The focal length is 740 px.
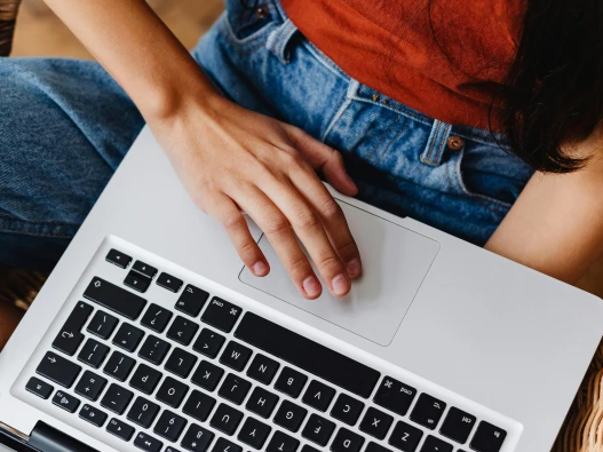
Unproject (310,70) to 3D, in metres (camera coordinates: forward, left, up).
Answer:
(0.76, -0.01, 0.16)

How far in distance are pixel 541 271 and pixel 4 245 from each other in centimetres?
53

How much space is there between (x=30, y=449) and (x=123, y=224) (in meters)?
0.21

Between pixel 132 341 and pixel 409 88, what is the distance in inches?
13.8

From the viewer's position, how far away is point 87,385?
25.2 inches

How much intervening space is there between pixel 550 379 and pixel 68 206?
48 centimetres

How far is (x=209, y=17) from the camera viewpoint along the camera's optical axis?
1391mm

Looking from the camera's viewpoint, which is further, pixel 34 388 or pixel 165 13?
pixel 165 13

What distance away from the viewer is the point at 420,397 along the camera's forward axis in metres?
0.62

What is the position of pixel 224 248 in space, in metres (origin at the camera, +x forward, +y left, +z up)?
(0.68, 0.07, -0.02)

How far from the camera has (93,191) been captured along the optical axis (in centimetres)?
76

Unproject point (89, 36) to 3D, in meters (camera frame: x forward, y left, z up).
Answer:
(0.72, 0.21, 0.18)

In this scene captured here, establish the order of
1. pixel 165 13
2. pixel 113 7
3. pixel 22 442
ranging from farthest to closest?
pixel 165 13 → pixel 113 7 → pixel 22 442

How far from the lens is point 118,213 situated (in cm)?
70

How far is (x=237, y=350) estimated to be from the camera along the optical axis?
644 mm

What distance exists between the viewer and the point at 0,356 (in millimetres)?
654

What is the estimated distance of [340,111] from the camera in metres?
0.75

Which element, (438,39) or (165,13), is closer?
(438,39)

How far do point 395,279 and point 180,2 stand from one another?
92 centimetres

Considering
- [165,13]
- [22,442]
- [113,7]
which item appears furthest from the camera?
[165,13]

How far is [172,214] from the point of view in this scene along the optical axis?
697 mm

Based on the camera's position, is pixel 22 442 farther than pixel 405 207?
No

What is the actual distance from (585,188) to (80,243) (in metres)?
0.47
